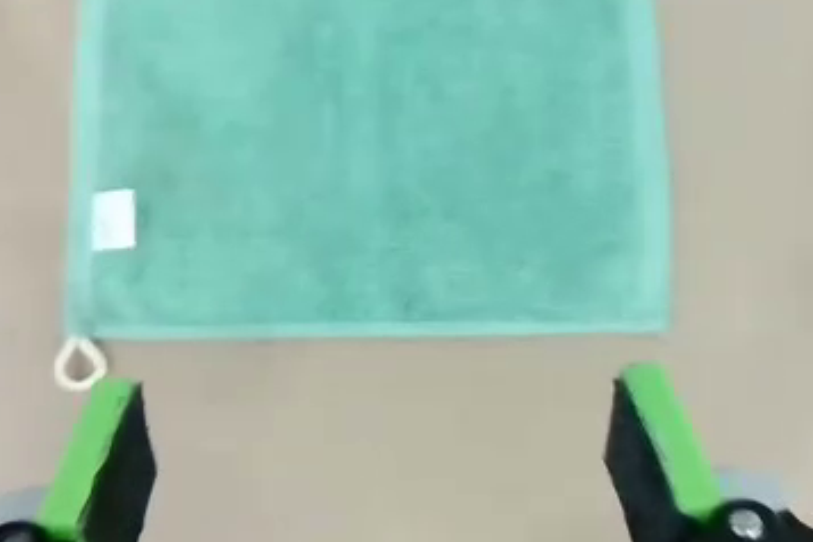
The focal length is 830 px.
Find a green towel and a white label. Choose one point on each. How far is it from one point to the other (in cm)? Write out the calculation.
Green towel: at (370, 80), depth ≈ 45.5 cm
White label: at (112, 219), depth ≈ 45.7 cm
Difference in the image plane ≈ 16.7 cm
Depth difference = 45.7 - 45.5 = 0.2 cm
Straight-line distance = √(difference in the image plane² + depth difference²) = √(16.7² + 0.2²) = 16.7 cm
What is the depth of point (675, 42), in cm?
44.3
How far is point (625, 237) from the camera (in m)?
0.430
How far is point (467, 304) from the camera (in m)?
0.432
